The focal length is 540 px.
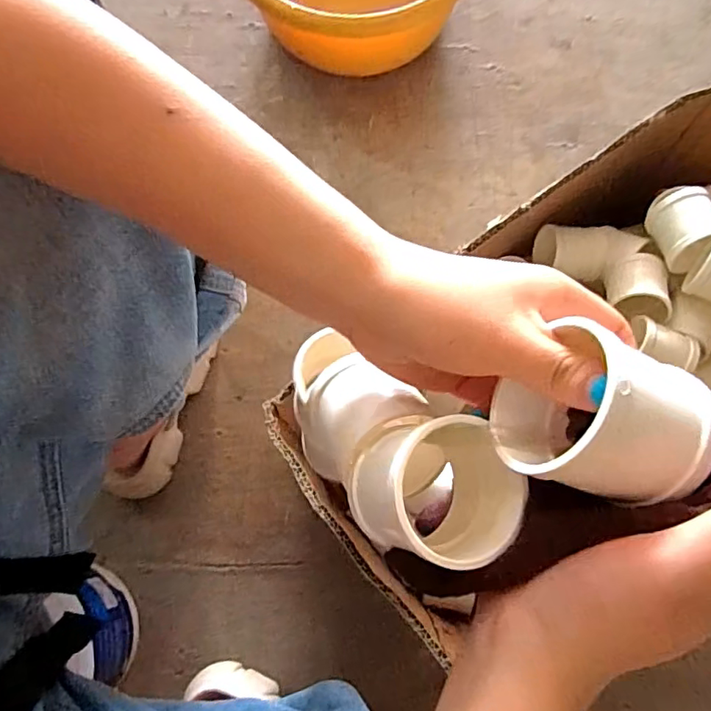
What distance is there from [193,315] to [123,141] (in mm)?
121

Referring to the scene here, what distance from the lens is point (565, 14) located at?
91.1 centimetres

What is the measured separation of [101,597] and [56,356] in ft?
1.39

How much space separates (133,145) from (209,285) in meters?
0.14

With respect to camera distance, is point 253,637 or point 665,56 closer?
point 253,637

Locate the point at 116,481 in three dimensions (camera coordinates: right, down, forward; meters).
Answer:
(-0.276, 0.148, 0.630)

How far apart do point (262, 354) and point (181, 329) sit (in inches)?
16.61

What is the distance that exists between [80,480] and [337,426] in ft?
0.72

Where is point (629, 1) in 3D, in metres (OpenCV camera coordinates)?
(0.448, -0.573, 0.917)

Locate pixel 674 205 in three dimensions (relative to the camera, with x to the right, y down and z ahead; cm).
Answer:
(29.3, -13.6, 50.1)

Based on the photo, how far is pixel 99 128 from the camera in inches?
9.24

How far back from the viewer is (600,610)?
16.6 centimetres

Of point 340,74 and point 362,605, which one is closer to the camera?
point 362,605

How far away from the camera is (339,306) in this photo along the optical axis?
22.2cm

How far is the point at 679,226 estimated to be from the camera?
1.618 ft

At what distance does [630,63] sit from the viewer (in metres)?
0.88

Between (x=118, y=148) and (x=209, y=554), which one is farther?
(x=209, y=554)

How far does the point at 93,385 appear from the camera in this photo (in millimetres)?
294

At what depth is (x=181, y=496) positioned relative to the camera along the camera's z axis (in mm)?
687

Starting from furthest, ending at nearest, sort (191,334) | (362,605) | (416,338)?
1. (362,605)
2. (191,334)
3. (416,338)

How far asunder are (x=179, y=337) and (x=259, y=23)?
30.65 inches

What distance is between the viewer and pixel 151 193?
0.24 m

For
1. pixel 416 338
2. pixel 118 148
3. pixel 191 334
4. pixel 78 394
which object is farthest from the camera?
pixel 191 334
